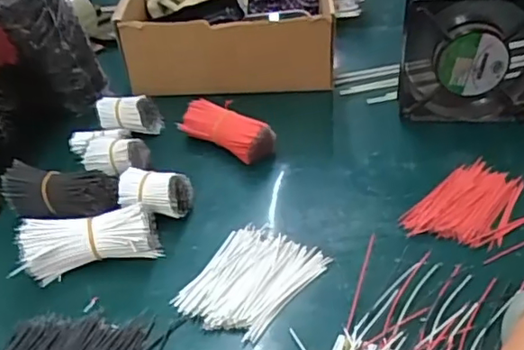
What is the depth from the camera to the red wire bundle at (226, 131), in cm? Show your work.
Edge pixels: (186, 109), (273, 152)
Physical size parallel to the image plane ≈ 8.8 cm
Apparent size = √((273 − 186)² + (152 − 109)²) = 97 px
Focal length ≈ 570 px
Distance from the camera = focal length × physical size ÷ apparent size = 570 × 8.8 ÷ 97 = 51.7 cm
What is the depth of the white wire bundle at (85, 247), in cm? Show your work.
Edge pixels: (10, 273), (163, 253)
Physical size parallel to the image plane ≈ 11.1 cm
Apparent size = √((163 − 10)² + (273 − 253)²) = 154 px
Distance from the camera = focal length × physical size ÷ apparent size = 570 × 11.1 ÷ 154 = 41.1 cm
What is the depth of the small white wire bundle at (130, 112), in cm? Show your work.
Edge pixels: (96, 111), (161, 116)
Physical size parallel to the image plane ≈ 6.2 cm
Apparent size = √((161 − 96)² + (116 − 111)²) = 65 px
Distance from the camera = focal length × physical size ÷ apparent size = 570 × 6.2 ÷ 65 = 54.4 cm
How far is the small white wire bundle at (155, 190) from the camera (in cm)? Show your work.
Edge pixels: (118, 182), (193, 199)
Physical size parallel to the image plane ≈ 6.0 cm
Apparent size = √((193 − 118)² + (199 − 182)²) = 77 px
Distance from the camera = focal length × physical size ÷ apparent size = 570 × 6.0 ÷ 77 = 44.4 cm
